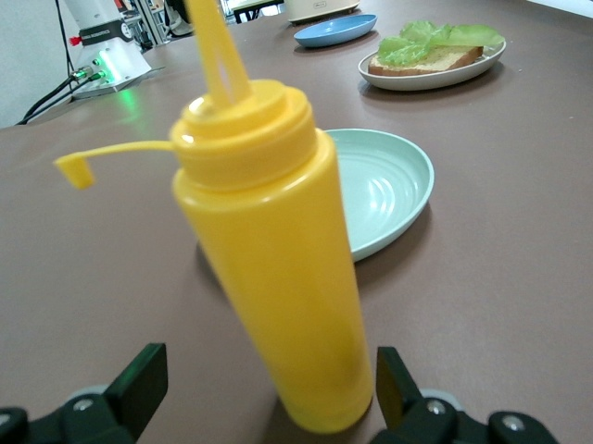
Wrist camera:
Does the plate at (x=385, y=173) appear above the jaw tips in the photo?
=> yes
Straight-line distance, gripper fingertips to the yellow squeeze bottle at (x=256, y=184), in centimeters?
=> about 10.5 cm
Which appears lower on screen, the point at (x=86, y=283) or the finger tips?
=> the finger tips
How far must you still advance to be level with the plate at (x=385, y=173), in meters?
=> about 0.165 m
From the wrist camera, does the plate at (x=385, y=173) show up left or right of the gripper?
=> right
